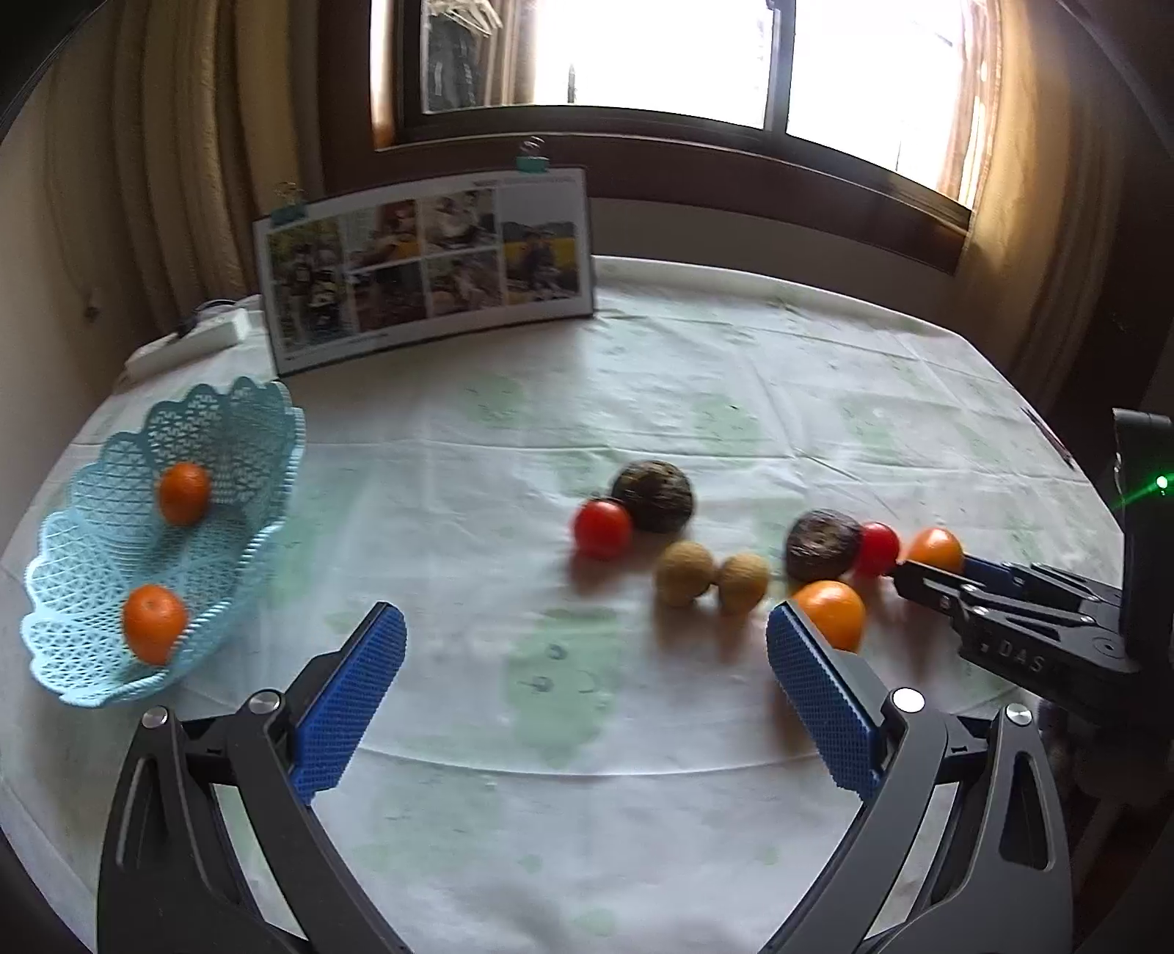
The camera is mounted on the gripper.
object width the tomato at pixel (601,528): 2.6 centimeters
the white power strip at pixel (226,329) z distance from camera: 35.9 centimeters
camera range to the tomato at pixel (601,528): 19.5 centimeters
